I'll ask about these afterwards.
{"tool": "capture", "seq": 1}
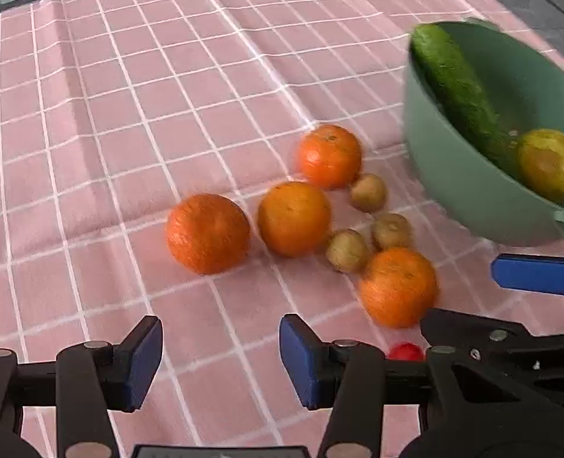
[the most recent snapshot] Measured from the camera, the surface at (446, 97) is 0.289 m away.
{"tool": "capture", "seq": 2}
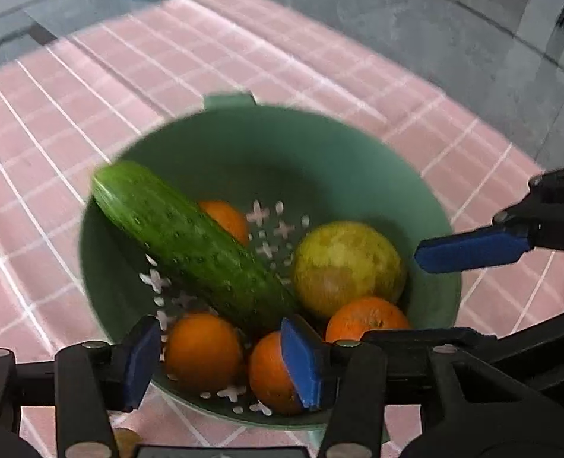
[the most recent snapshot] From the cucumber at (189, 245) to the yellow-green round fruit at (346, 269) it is 0.084 m.
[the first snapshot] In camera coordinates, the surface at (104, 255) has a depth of 0.253 m.
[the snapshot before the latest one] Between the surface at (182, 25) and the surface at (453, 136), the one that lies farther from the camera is the surface at (182, 25).
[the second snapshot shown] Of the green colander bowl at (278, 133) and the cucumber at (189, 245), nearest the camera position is the cucumber.
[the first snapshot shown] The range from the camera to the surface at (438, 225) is 0.304 m.
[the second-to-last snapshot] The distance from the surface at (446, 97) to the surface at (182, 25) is 0.262 m.
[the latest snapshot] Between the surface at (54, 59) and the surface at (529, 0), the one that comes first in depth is the surface at (54, 59).
